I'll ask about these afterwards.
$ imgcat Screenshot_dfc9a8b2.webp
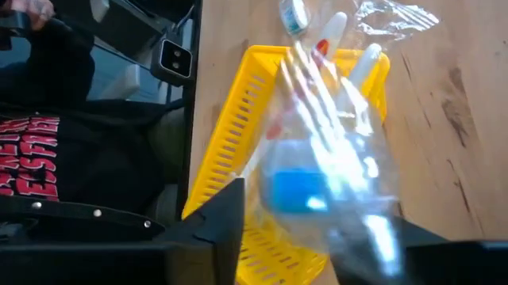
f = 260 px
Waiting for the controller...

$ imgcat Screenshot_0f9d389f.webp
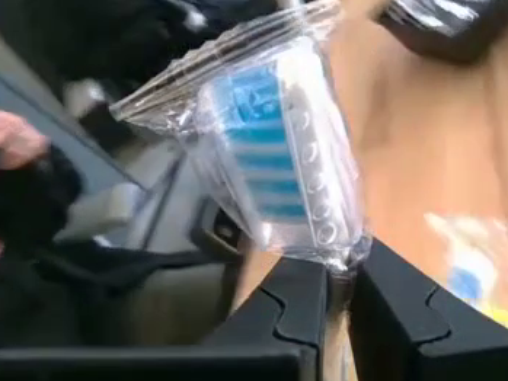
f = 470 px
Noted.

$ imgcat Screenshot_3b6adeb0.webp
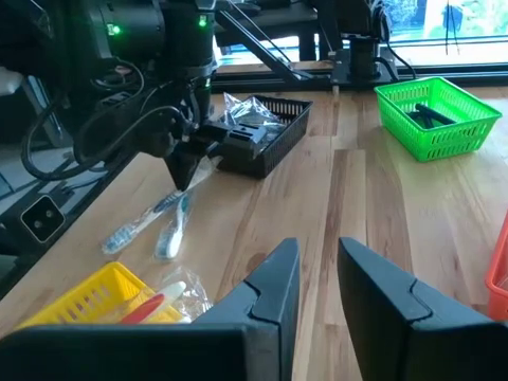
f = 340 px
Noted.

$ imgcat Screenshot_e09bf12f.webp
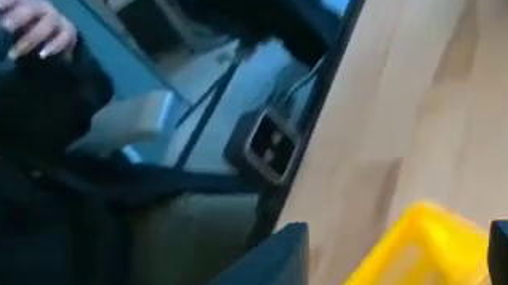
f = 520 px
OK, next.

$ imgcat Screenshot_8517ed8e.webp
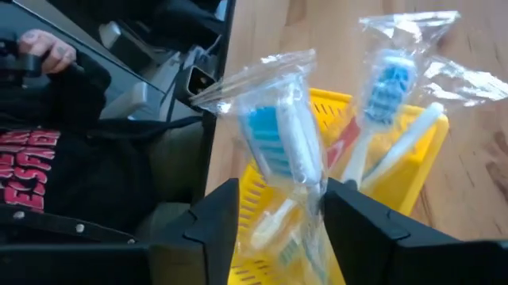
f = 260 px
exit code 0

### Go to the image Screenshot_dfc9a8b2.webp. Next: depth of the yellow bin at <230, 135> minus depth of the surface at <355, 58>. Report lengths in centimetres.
approx. 7.8 cm

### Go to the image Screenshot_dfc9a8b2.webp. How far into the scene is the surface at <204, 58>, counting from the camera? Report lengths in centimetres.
approx. 34.6 cm

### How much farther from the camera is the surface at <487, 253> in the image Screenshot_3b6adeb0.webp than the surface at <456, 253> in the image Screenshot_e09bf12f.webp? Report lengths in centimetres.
7.9 cm

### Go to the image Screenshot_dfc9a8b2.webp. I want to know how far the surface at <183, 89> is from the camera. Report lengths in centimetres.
approx. 35.5 cm

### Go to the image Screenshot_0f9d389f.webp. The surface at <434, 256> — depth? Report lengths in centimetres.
approx. 30.5 cm

